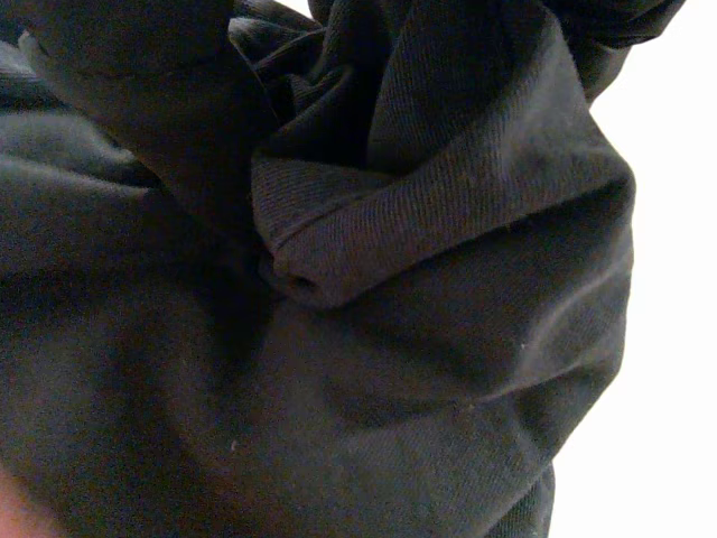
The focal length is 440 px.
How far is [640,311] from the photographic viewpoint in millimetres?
526

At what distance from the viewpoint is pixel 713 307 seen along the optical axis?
1.708ft

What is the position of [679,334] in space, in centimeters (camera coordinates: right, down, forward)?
(38.4, 8.2, 51.7)

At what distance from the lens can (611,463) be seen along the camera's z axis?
464 millimetres

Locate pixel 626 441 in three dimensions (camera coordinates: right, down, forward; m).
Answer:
(0.294, 0.190, 0.472)

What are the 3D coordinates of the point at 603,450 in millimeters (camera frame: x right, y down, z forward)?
(267, 198, 469)

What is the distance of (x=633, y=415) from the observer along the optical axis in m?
0.482

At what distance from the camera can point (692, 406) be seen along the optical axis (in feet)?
1.581

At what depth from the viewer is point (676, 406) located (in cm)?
48.5

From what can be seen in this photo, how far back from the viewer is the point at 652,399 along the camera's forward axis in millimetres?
488

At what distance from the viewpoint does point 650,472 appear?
18.07 inches

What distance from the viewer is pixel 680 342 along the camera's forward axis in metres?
0.514
